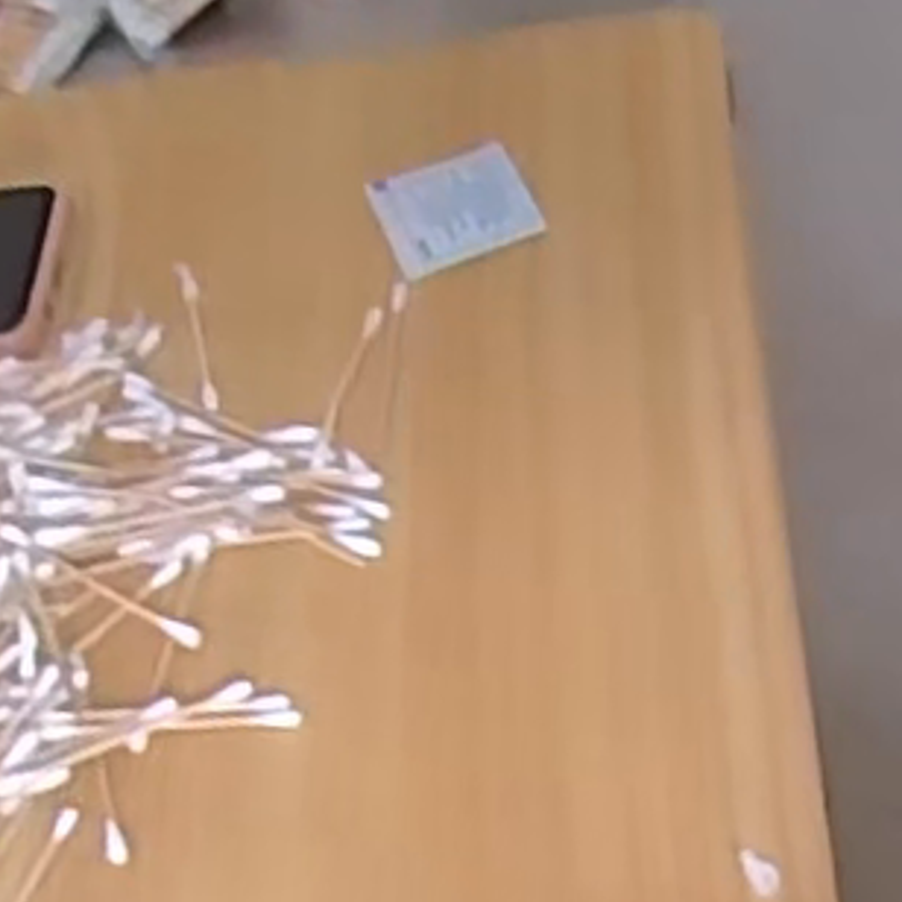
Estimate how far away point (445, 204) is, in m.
0.60
